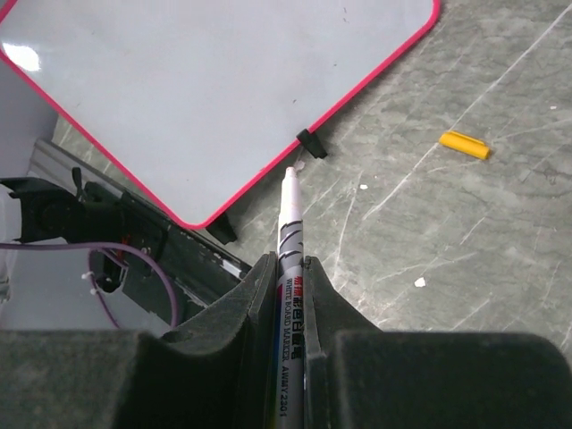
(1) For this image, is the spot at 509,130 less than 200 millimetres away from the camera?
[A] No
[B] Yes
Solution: [A]
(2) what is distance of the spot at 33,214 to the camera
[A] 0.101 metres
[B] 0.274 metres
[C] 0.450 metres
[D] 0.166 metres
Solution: [C]
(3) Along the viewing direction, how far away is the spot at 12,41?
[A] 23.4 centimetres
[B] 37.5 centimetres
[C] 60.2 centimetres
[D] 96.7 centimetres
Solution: [B]
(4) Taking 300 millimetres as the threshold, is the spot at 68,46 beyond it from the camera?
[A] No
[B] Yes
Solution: [B]
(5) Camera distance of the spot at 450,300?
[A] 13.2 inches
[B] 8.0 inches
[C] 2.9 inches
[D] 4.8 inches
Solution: [A]
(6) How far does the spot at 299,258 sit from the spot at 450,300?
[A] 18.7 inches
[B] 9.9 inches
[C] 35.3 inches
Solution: [B]
